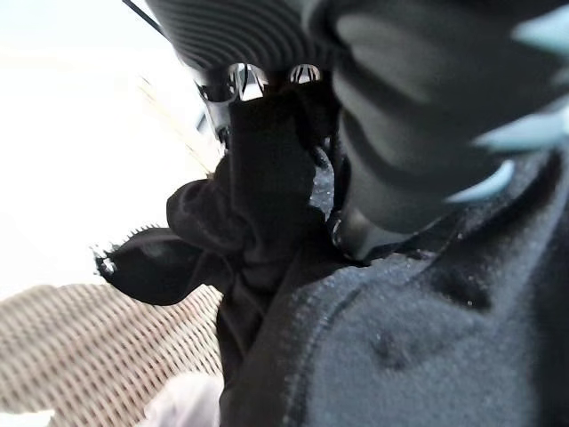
i need the depth for the spot at pixel (271, 150)
In cm, please. Round it.

~9 centimeters

Compute the depth of the spot at pixel (415, 326) in camera coordinates. In cm, please. Round it.

~8 centimeters

What distance separates the spot at pixel (334, 402) from the camera in cm? Round it.

~7 centimeters

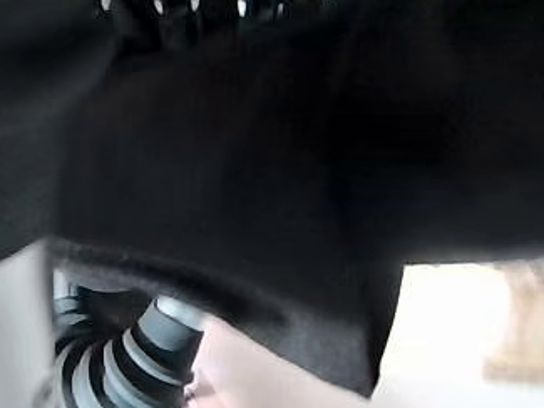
i need the depth for the spot at pixel (41, 223)
In cm, please. Round it.

~8 centimeters

Compute the depth of the spot at pixel (287, 249) in camera coordinates. In cm, please. Round it.

~15 centimeters

What distance separates the spot at pixel (521, 30) from the camera in cm? Round it.

~15 centimeters

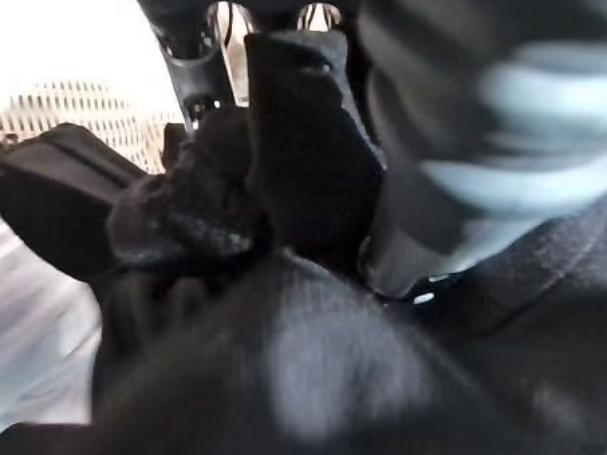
i need the depth for the spot at pixel (328, 300)
In cm, please. Round it.

~8 centimeters

Compute the depth of the spot at pixel (216, 332) in camera coordinates. In cm, please. Round it.

~7 centimeters

What distance separates the spot at pixel (551, 194) from the camera in cm? Round it.

~7 centimeters

